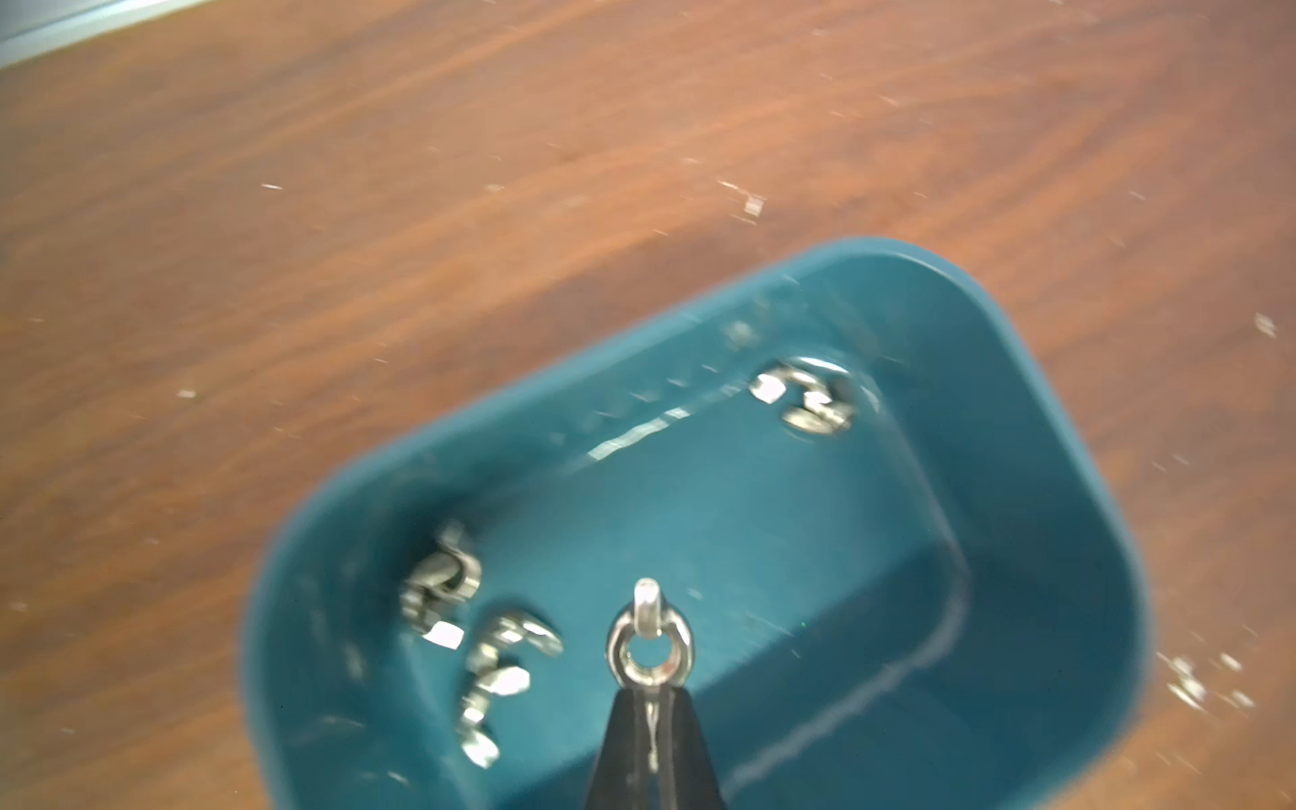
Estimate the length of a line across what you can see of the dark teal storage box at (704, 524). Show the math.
True size ≈ 24.4 cm
Edges: (287, 524), (1121, 524)
Apparent size = 1121 - 287 = 834 px
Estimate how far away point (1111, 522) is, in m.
0.144
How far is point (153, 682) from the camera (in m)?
0.168
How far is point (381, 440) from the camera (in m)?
0.189
